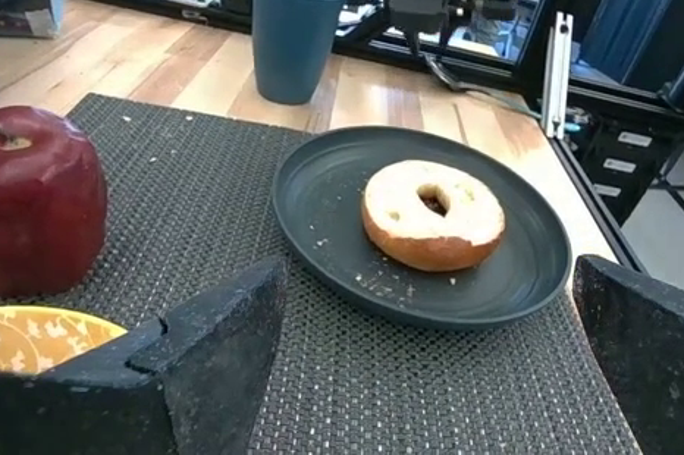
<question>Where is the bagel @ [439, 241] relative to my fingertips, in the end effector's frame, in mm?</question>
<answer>It's 19 mm right, 64 mm down and 153 mm forward in the gripper's frame.</answer>
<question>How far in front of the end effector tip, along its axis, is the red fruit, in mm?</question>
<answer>That'd be 73 mm.</answer>
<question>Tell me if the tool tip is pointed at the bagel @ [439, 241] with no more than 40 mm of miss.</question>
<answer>No.</answer>
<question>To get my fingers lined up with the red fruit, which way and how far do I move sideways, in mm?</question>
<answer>Estimate: 153 mm left.</answer>
